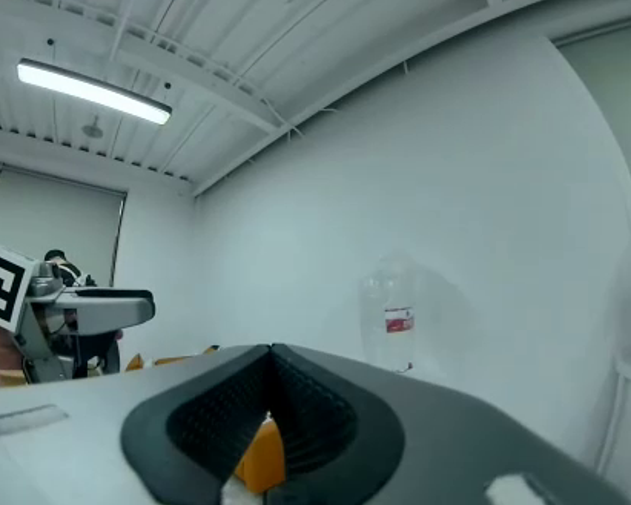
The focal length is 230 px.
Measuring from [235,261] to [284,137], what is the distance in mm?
1368

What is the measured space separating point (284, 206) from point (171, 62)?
4.708ft

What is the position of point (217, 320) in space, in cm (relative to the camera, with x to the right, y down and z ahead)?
(-108.9, 78.8, 245.0)

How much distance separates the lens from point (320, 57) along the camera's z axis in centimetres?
136.0

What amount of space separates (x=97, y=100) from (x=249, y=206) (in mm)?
1649

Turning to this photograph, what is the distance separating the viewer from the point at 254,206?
2251 millimetres

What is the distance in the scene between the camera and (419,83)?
1290 millimetres

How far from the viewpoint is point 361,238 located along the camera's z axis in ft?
4.902

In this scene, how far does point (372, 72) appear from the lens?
134.0 cm

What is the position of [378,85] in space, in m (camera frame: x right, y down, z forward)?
(0.511, -1.217, 1.485)

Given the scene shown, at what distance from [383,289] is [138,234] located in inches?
113.72

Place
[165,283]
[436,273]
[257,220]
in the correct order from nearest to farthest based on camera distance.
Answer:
[436,273]
[257,220]
[165,283]

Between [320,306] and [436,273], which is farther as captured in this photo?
[320,306]

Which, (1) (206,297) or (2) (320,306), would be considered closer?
(2) (320,306)

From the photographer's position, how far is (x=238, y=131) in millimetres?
2082

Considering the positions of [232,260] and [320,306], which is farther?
[232,260]

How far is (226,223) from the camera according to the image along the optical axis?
254.4 centimetres

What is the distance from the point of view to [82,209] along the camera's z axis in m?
1.995

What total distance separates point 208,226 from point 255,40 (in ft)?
7.460

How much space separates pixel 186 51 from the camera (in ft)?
3.637

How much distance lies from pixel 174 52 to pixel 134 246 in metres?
2.261

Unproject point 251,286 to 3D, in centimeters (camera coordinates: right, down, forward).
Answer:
(-60.0, 32.6, 213.1)

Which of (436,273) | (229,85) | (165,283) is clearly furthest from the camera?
(165,283)
